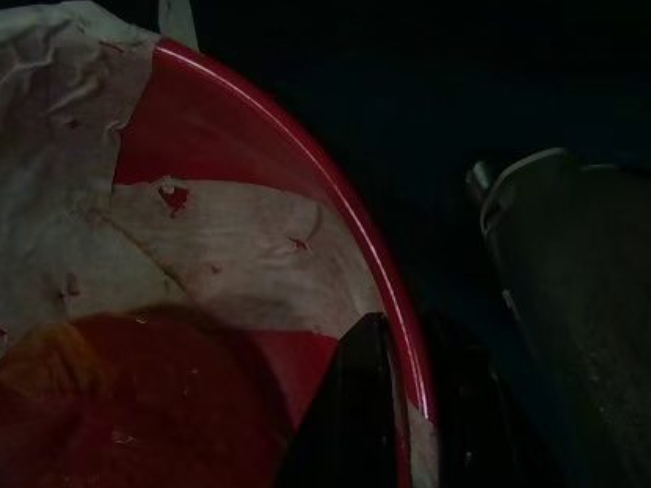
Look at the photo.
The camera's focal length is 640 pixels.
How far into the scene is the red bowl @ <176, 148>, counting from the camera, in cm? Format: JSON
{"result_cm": 12.4}

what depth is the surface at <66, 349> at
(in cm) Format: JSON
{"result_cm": 14.0}

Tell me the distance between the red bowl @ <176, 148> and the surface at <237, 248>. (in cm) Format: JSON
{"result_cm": 2.8}

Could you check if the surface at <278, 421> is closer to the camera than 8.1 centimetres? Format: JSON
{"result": false}

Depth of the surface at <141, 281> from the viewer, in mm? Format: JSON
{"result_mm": 154}

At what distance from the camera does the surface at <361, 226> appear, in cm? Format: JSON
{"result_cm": 9.1}

